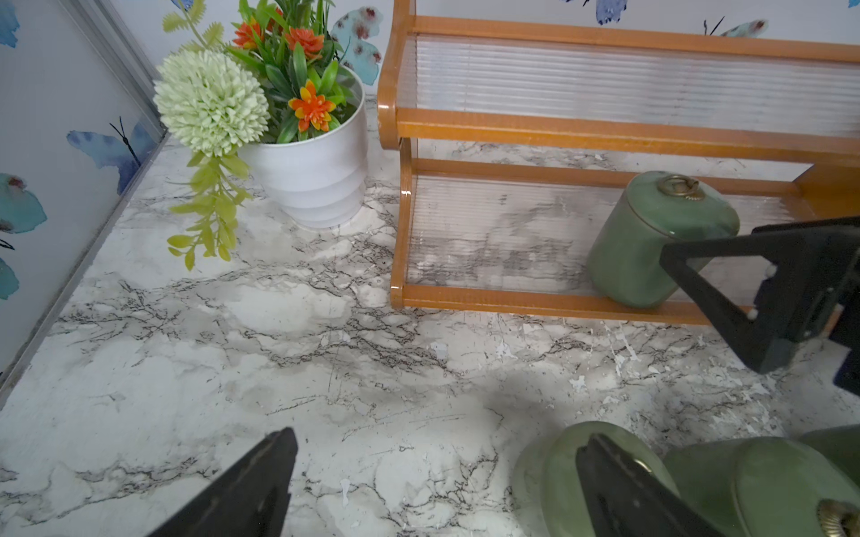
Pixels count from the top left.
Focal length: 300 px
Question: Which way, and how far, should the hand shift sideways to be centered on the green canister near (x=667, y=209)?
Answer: Roughly 170 mm right for the green canister near (x=667, y=209).

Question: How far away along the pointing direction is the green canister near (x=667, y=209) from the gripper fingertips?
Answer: 153 mm more.

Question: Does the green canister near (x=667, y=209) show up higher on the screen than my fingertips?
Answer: Yes.

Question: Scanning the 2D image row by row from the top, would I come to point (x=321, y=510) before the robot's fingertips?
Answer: No.

